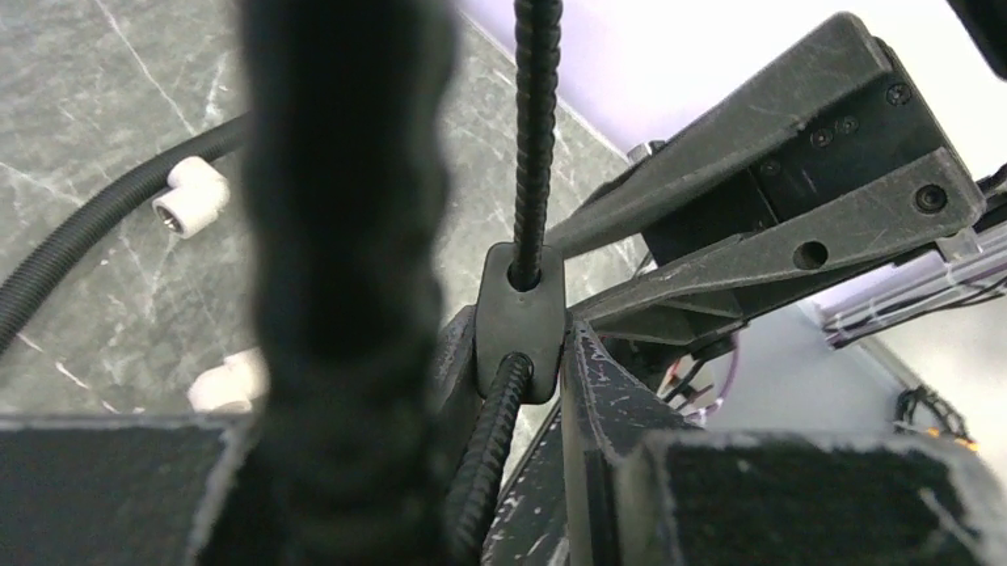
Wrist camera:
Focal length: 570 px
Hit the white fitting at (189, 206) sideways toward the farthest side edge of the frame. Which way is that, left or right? right
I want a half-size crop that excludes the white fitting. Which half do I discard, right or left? left
